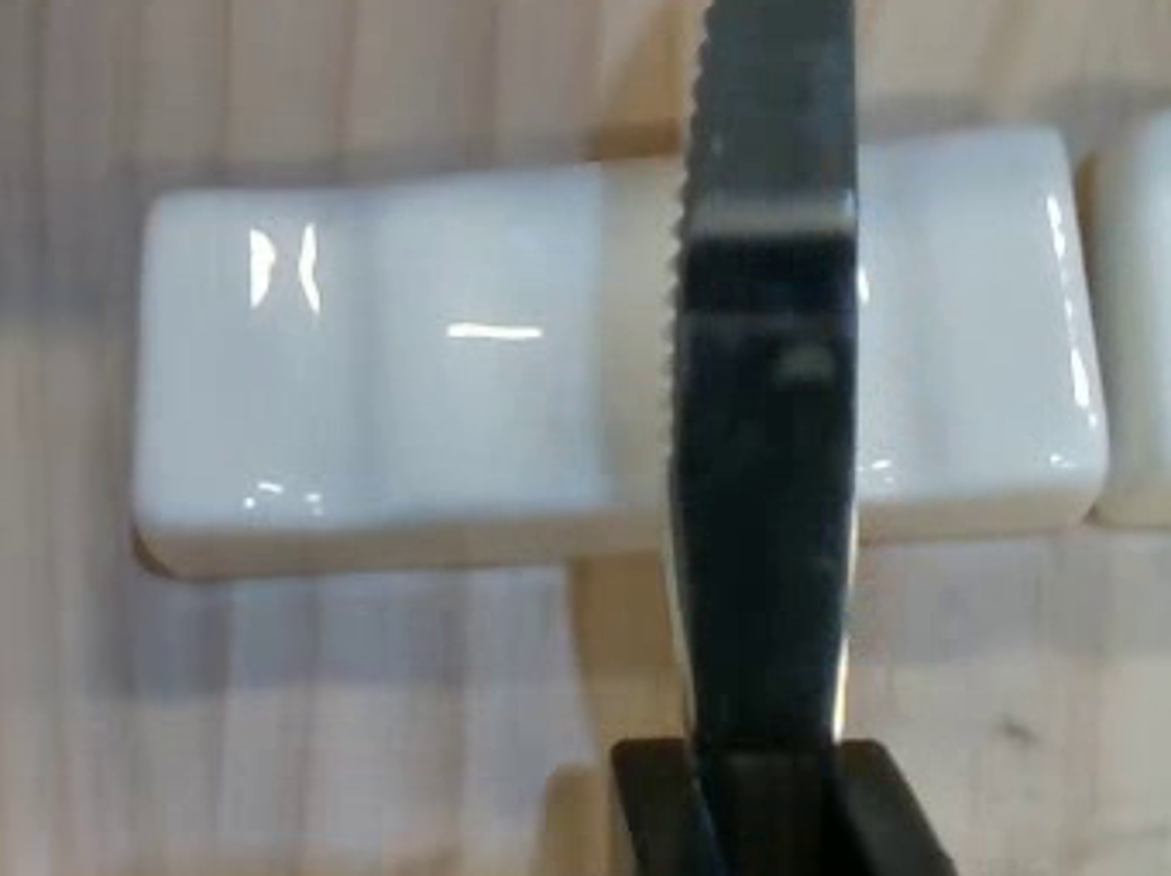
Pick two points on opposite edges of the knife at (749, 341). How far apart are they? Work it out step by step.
Physical span ≈ 1.3 cm
Endpoints: (673, 340), (852, 344)
Span in the image = √((852 − 673)² + (344 − 340)²) = 179 px
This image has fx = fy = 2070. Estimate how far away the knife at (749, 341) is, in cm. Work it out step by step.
Depth = focal length × physical span / span in the image = 2070 × 1.3 / 179 = 15.0 cm
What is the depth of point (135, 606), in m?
0.246
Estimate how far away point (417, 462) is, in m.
0.226
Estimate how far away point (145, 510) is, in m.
0.229
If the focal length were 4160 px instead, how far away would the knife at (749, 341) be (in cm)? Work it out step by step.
Depth = focal length × physical span / span in the image = 4160 × 1.3 / 179 = 30.2 cm
